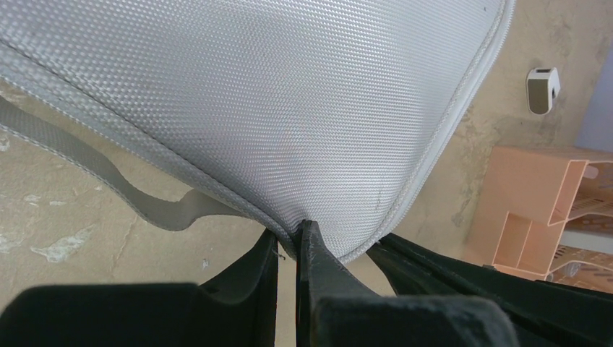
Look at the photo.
The left-right offset of the kit at (289, 94) with respect to the end effector is 0.1 centimeters to the left.
The distance between the lens and the grey strap at (144, 202) is 18.5 centimeters.
Relative to the gripper, the grey strap at (144, 202) is on the left.
